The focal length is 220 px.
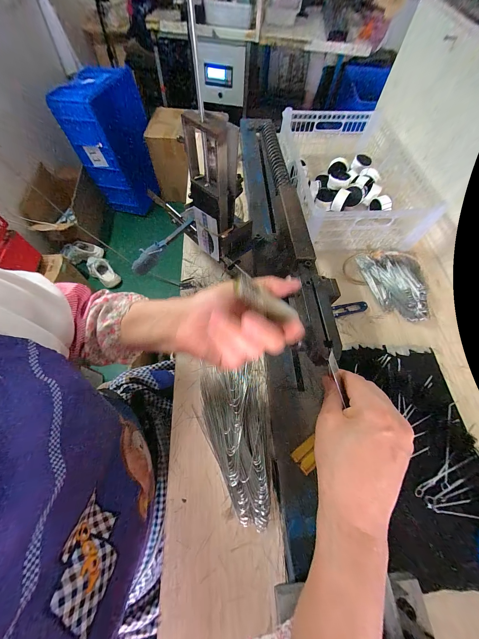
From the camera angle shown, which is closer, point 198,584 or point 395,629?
point 395,629

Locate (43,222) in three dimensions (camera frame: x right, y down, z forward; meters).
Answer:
(-1.033, -0.514, 1.184)

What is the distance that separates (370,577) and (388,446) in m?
0.078

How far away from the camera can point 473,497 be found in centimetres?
31.3

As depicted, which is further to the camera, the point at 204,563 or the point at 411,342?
the point at 411,342

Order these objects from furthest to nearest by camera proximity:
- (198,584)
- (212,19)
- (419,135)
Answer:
(212,19)
(419,135)
(198,584)

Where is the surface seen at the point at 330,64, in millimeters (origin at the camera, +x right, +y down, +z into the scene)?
(533, -1505, 1321)

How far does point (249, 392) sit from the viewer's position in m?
0.363

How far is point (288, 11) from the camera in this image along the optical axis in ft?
3.389

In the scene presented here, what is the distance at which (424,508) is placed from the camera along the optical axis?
1.033 ft

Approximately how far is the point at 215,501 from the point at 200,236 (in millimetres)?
422

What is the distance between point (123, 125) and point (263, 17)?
2.757 feet

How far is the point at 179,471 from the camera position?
336mm

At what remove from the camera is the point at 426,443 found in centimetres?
34.4

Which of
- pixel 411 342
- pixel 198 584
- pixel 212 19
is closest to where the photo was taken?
pixel 198 584

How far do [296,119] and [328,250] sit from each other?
1.226 ft

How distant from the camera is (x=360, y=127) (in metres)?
0.600

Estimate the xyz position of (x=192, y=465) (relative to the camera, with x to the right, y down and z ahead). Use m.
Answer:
(-0.071, 0.221, 0.341)

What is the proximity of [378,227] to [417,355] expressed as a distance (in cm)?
26.7

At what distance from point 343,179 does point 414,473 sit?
60.5 centimetres

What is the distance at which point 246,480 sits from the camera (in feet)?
1.025

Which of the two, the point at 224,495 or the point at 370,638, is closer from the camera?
the point at 370,638

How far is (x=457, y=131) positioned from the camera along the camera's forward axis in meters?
0.484
